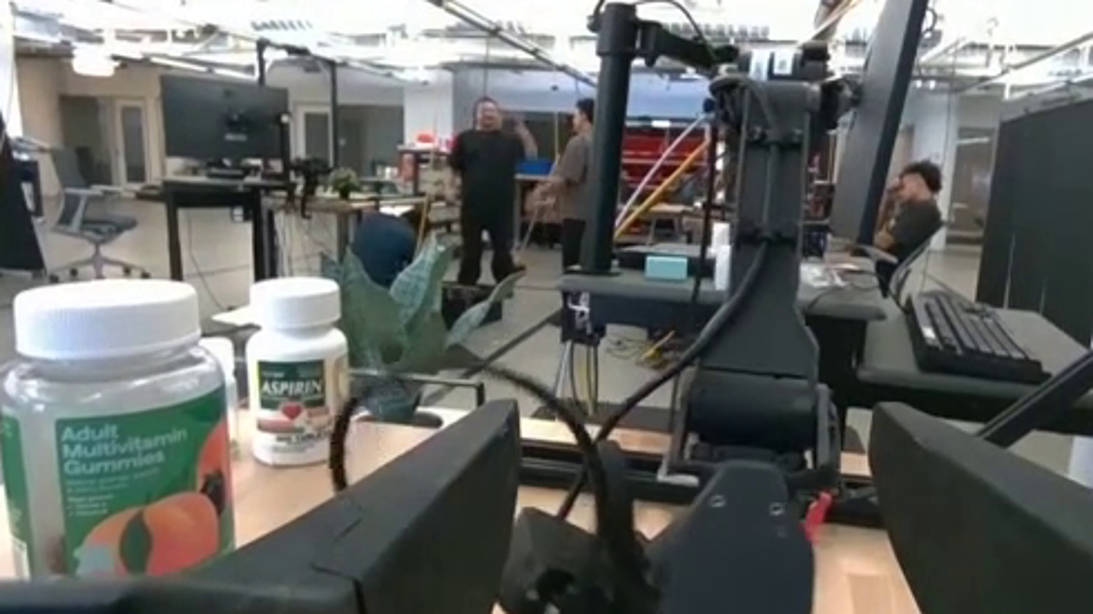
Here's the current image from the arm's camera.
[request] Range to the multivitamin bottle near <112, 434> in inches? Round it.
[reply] 9
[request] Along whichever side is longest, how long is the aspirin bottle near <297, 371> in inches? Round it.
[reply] 4
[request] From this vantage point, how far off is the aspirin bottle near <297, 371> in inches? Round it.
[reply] 15
